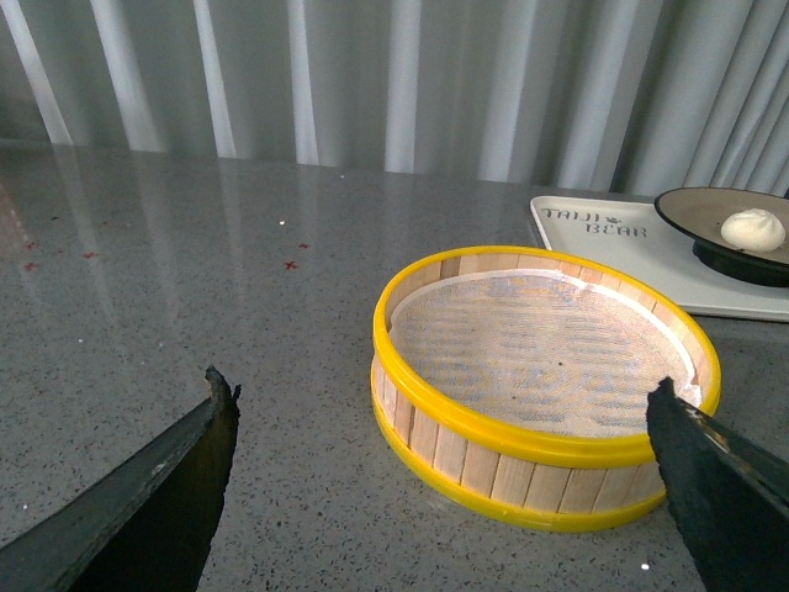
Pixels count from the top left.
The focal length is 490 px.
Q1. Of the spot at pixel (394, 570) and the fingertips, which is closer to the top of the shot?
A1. The fingertips.

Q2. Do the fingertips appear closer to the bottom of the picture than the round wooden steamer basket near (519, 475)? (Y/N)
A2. N.

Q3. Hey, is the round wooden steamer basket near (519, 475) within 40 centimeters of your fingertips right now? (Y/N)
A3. Y.

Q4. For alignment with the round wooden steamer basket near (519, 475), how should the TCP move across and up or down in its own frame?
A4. 5.5 centimeters right and 13.1 centimeters down.

